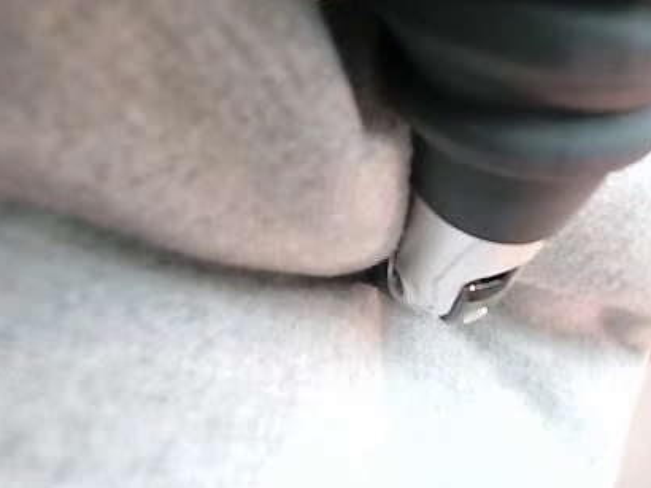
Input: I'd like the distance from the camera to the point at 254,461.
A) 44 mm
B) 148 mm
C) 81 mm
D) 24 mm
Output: C
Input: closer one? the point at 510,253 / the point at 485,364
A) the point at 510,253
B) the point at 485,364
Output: A
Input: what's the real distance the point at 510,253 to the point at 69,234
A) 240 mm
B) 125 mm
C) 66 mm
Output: C
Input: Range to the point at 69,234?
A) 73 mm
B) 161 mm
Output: A
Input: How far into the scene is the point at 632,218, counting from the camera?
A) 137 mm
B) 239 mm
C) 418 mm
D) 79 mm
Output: D
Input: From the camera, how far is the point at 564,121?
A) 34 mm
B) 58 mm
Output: B
